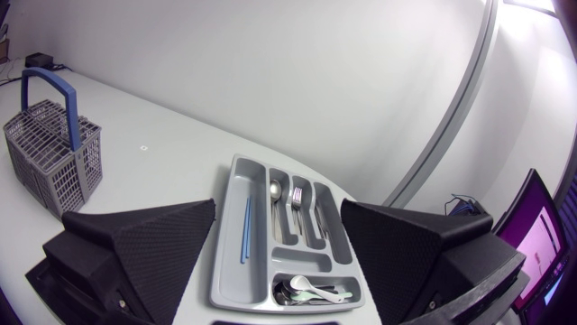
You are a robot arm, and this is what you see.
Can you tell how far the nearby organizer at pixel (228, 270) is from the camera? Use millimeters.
~294 mm.
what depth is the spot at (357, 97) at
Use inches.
~26.8 in.
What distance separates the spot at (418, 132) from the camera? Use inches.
~29.5 in.
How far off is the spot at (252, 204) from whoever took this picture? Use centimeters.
~46.2 cm.
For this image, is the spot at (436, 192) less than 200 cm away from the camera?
Yes.
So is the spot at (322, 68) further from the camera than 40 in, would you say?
No.
